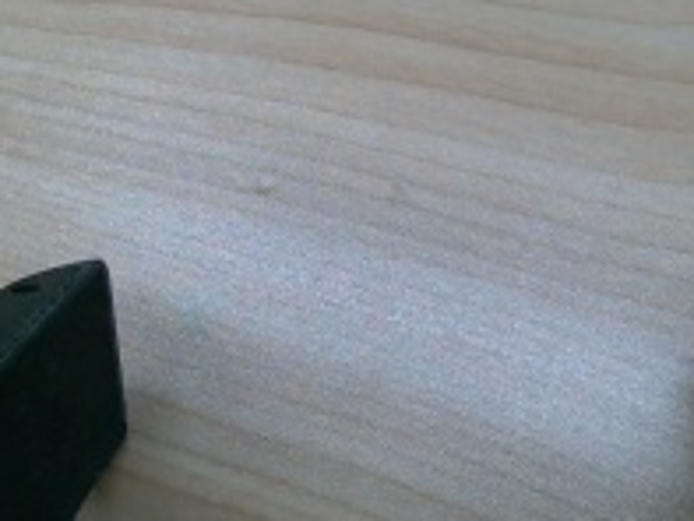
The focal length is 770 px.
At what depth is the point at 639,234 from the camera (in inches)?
4.60

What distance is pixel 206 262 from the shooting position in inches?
4.52

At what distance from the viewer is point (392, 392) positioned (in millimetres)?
105

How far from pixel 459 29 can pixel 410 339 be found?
0.059m

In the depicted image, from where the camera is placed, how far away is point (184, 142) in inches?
4.92

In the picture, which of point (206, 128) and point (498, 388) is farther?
point (206, 128)

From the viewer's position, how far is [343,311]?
0.364 ft

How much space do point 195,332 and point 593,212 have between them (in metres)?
0.063

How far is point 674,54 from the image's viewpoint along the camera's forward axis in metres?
0.133

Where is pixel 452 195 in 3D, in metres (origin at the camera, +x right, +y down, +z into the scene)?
(0.017, -0.010, 0.120)

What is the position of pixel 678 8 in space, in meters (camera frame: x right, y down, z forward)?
(0.060, -0.046, 0.138)

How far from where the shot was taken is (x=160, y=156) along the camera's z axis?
124 millimetres

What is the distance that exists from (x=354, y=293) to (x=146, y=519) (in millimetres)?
41

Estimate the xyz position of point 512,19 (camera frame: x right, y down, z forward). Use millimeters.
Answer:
(30, -43, 137)

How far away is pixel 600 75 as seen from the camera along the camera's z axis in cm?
13.1

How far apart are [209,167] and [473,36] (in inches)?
2.04

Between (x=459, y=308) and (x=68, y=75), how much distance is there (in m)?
0.077

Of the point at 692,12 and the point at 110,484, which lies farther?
the point at 692,12

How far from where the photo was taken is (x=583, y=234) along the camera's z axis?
117 mm

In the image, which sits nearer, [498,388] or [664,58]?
[498,388]

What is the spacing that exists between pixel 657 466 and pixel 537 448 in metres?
0.016
